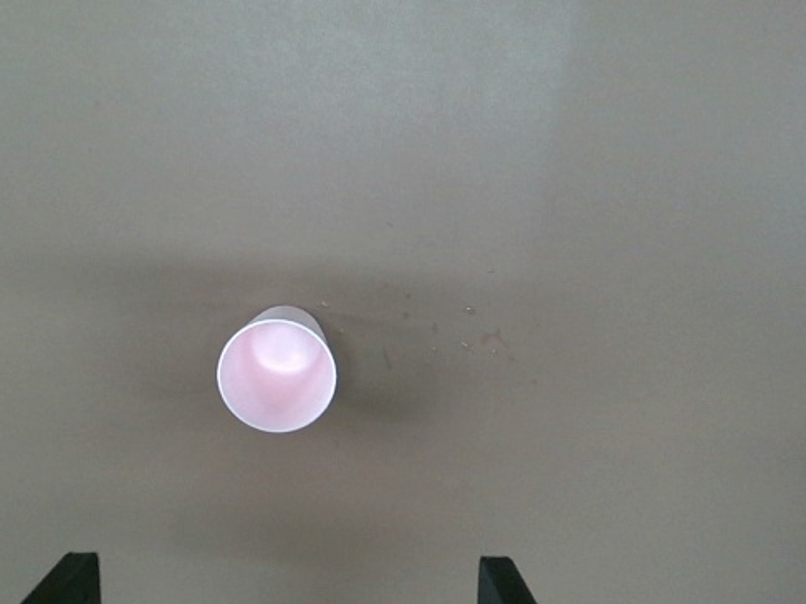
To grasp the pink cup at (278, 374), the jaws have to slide left.
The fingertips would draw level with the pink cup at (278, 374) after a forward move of 328 mm.
